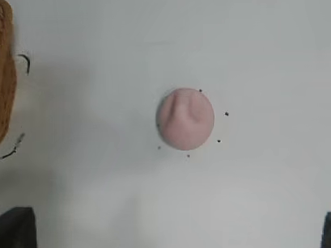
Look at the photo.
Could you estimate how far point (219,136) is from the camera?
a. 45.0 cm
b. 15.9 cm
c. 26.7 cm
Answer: a
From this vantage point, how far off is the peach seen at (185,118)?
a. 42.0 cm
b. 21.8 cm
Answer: a
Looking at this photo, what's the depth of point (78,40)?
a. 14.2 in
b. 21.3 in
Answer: b
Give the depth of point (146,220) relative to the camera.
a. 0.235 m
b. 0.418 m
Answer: b
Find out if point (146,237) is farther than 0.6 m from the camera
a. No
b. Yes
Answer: a
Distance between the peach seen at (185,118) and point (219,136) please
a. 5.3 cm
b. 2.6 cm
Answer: a
